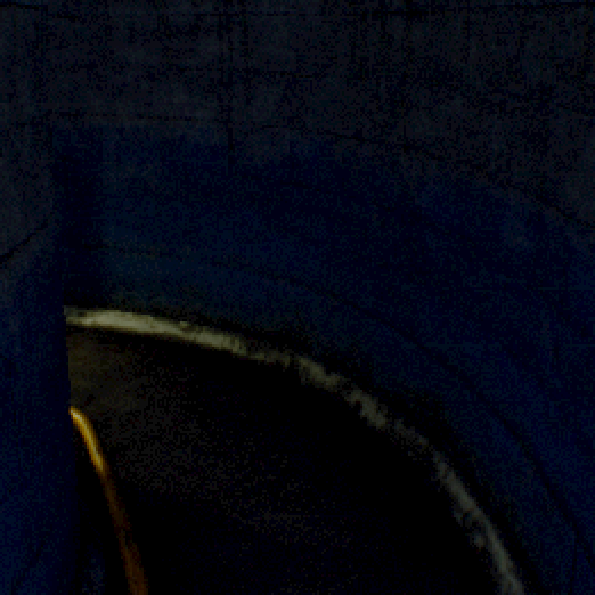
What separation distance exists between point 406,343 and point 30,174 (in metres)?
2.40

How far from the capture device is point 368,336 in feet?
14.1

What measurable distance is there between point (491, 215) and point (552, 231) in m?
0.51

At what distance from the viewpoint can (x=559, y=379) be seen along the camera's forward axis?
261 centimetres

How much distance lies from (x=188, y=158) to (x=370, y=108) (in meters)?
1.49

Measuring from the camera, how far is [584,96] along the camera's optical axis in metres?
2.30

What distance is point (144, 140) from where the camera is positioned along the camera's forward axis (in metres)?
4.88

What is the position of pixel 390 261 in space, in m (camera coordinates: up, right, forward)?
(0.23, 0.49, 3.97)

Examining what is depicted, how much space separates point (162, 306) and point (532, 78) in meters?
3.34

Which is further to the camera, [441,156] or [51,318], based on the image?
[441,156]

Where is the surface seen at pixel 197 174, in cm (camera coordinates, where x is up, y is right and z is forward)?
(86, -68, 482)

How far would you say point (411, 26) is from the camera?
11.3 feet

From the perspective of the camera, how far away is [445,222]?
347cm

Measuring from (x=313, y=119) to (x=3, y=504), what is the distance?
111 inches

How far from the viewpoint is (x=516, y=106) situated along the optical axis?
280 centimetres

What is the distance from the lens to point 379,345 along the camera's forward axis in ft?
13.8

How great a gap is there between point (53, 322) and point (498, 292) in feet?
5.84

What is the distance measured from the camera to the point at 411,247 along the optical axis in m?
3.80

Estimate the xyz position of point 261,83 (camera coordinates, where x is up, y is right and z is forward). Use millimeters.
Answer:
(1345, -229, 4361)
